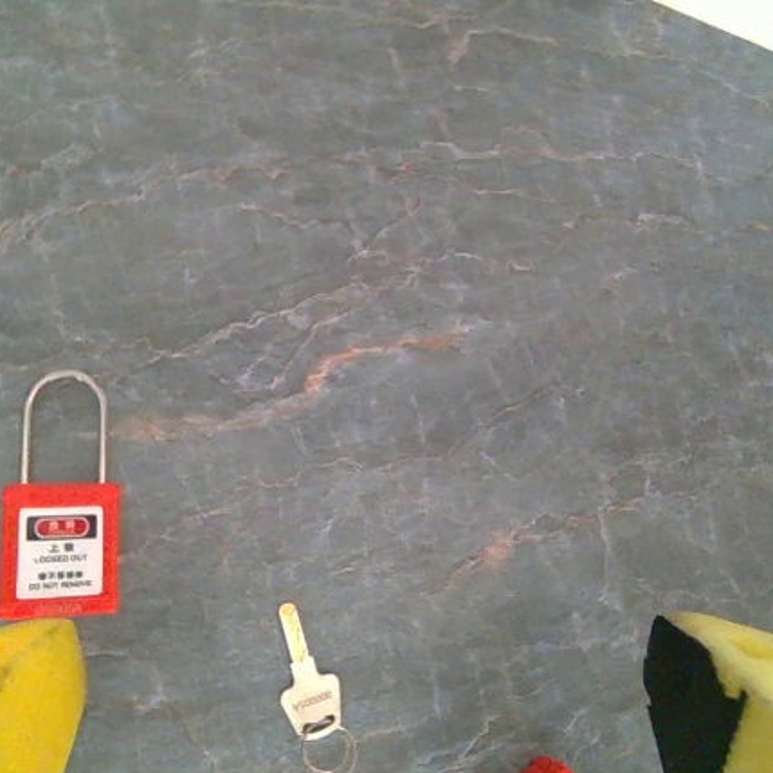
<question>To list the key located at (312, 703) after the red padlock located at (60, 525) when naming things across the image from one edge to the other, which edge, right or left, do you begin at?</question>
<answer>Left.</answer>
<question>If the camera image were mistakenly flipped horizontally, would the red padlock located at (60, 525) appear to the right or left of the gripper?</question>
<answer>Right.</answer>
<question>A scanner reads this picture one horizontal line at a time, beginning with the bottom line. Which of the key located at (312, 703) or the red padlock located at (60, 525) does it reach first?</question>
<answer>The key.</answer>
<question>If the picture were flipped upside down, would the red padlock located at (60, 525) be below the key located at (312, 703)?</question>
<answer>Yes.</answer>
